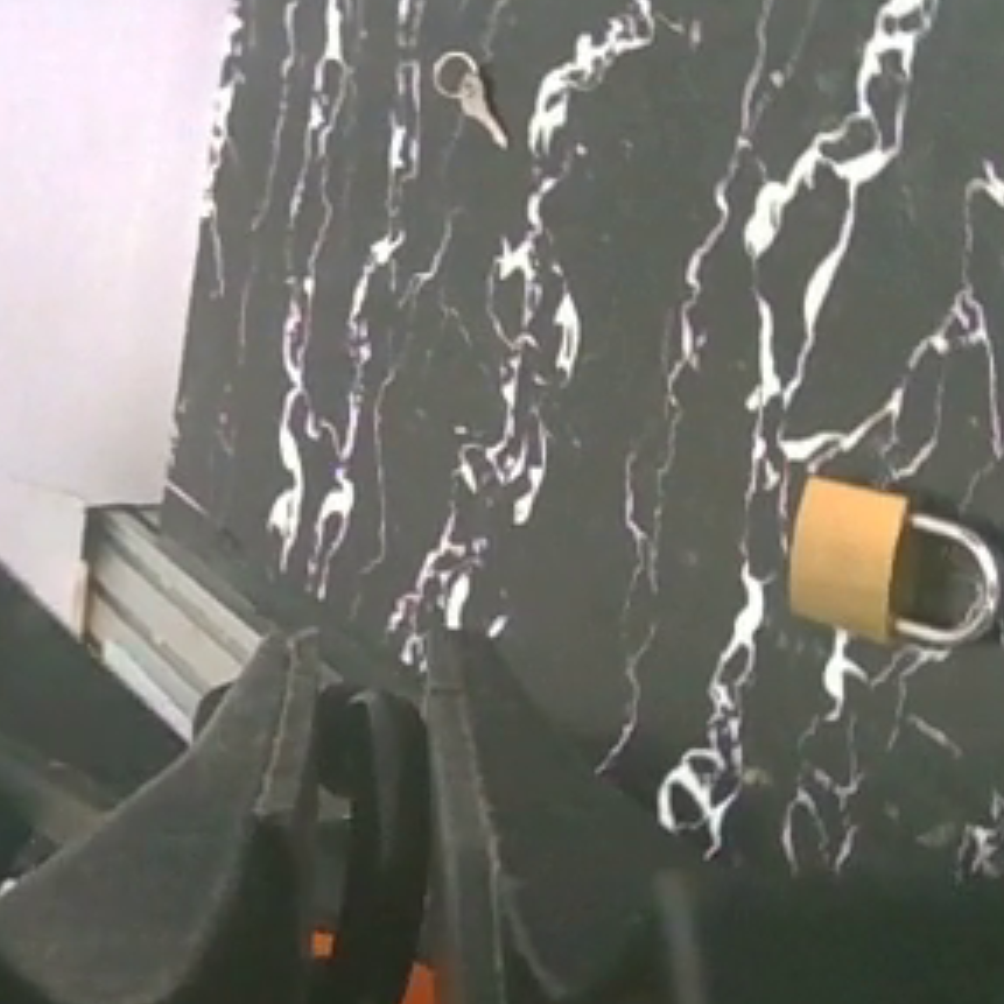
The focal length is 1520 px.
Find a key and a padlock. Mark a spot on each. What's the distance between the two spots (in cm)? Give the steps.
Key: pixel (456, 78), depth ~ 53.8 cm
Padlock: pixel (858, 519), depth ~ 37.3 cm
Offset across the image ~ 17.7 cm
Depth offset = 53.8 - 37.3 = 16.5 cm
Straight-line distance = sqrt(offset across the image**2 + depth offset**2) = sqrt(17.7**2 + 16.5**2) = 24.2 cm
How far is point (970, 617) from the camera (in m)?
0.358
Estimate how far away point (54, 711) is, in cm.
18.3
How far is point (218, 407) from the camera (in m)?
0.697
